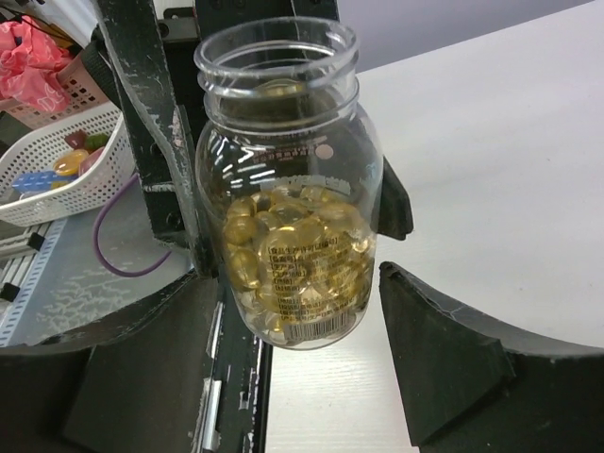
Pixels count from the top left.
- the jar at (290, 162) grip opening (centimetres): 5
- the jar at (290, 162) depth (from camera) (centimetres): 8
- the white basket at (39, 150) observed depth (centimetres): 85
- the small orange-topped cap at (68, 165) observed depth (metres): 0.76
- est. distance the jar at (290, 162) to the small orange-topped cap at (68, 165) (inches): 33
